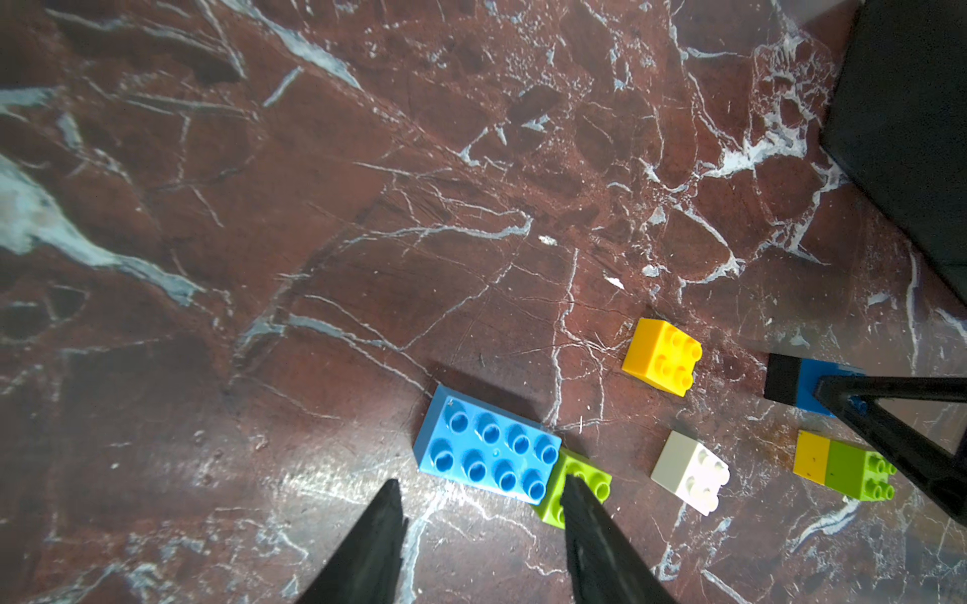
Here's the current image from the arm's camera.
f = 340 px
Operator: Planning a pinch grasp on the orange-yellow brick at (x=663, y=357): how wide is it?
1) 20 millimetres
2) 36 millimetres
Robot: 2
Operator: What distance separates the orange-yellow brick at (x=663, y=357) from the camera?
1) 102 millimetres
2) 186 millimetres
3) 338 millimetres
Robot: 2
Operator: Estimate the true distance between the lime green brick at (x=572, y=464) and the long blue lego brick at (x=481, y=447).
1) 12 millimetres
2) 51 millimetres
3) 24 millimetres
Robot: 2
